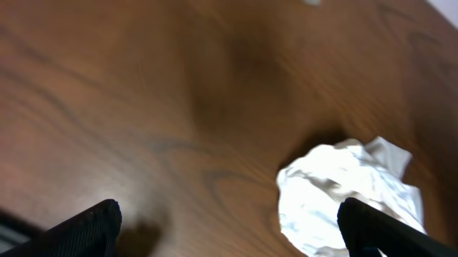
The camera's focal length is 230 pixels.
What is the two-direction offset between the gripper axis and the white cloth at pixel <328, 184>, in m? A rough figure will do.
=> right: 0.15 / down: 0.16
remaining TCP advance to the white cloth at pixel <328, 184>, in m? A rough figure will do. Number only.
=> 0.21
